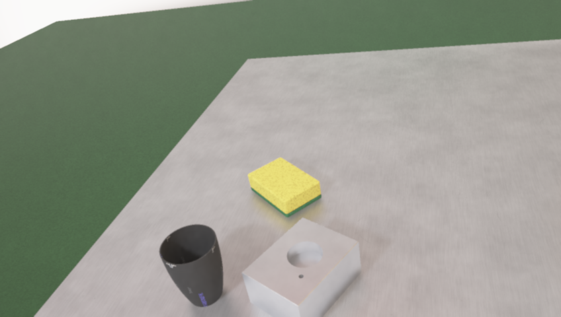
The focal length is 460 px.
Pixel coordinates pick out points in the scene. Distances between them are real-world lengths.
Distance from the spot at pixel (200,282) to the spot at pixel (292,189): 20cm
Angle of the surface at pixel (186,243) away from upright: 4°
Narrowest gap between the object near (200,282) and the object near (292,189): 13cm
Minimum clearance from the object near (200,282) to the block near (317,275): 3cm
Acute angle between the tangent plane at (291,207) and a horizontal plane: 88°
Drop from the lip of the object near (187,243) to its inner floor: 8cm
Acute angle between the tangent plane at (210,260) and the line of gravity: 2°
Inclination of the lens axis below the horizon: 32°
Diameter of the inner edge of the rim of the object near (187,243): 6cm
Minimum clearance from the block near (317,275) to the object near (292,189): 7cm
